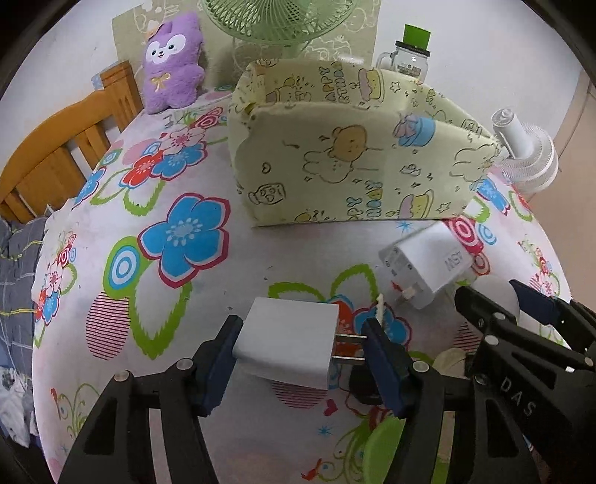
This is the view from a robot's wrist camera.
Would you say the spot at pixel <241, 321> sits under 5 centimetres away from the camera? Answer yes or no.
No
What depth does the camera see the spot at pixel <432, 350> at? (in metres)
I'd say 0.130 metres.
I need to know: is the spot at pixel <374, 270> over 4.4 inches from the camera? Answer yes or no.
Yes
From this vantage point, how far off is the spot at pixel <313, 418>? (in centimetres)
Estimated at 11.0 centimetres.
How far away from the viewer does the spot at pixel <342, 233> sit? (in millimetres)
175 millimetres or so.
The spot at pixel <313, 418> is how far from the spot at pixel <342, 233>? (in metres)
Around 0.132 metres.
